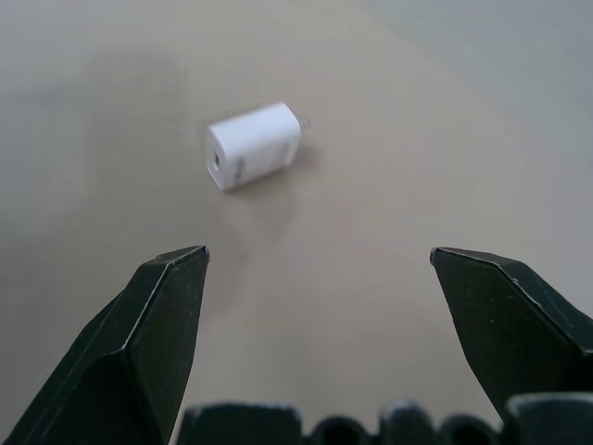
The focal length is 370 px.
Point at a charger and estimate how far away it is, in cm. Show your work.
Position in the image: (254, 146)
Endpoints: (208, 162), (300, 125)
Apparent span = √((300 - 208)² + (162 - 125)²) = 99 px
Actual span ≈ 5.7 cm
Depth = focal length · actual span / apparent span = 370 · 5.7 / 99 = 21.3 cm
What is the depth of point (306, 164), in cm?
23.9
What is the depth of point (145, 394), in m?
0.06
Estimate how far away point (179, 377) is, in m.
0.08
